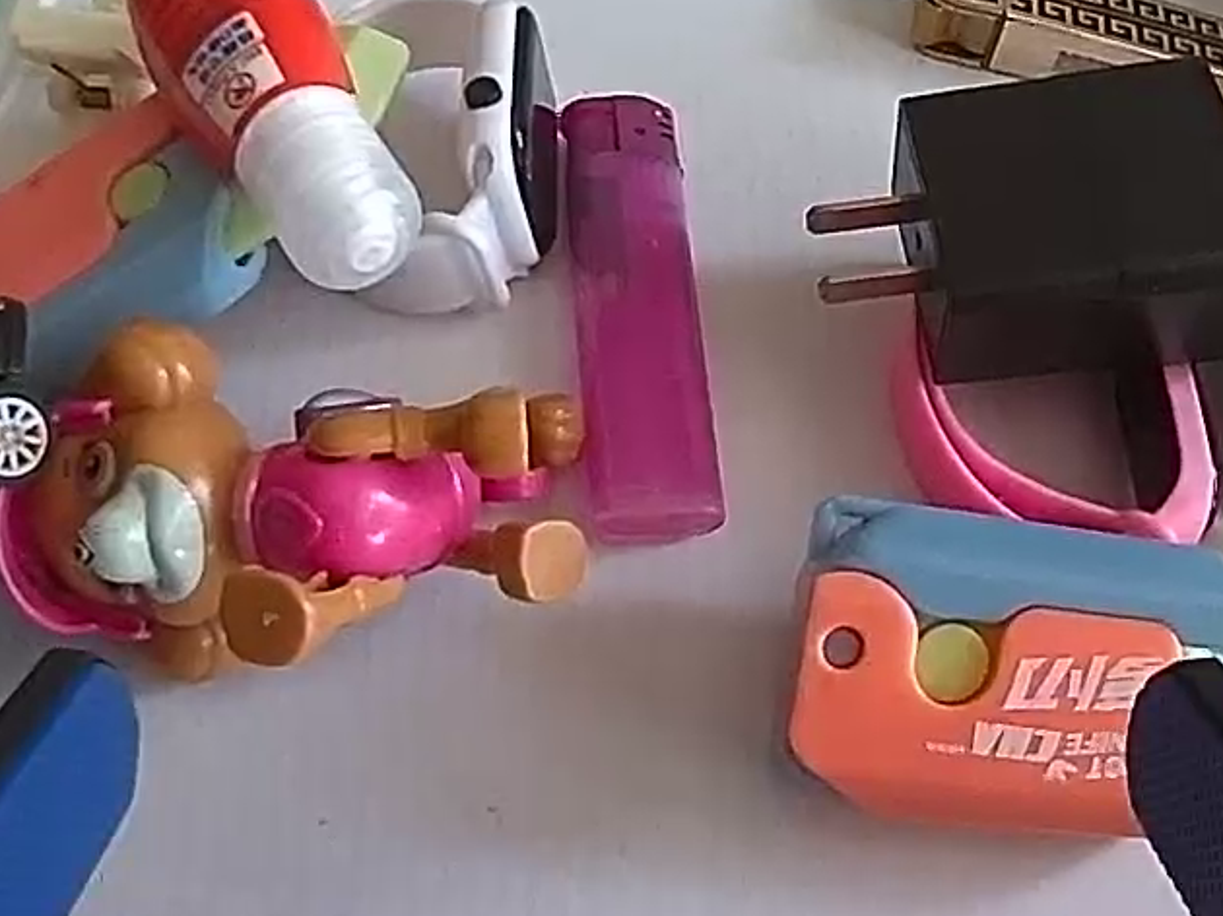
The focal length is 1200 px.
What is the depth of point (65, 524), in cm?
14.2
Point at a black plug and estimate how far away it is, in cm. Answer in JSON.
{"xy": [1080, 216], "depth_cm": 15.7}
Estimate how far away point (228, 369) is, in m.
0.187
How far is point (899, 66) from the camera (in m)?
0.234
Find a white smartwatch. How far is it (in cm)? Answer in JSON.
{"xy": [476, 103], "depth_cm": 17.7}
